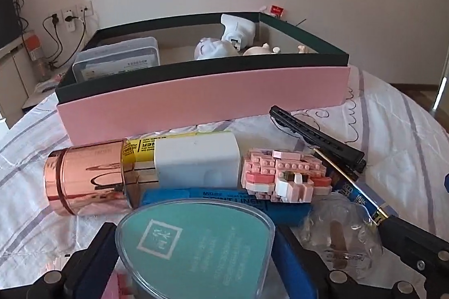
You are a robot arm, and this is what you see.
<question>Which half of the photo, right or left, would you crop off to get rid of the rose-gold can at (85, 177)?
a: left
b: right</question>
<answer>a</answer>
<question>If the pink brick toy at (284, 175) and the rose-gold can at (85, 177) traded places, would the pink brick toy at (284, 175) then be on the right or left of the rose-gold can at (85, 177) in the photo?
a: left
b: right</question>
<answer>a</answer>
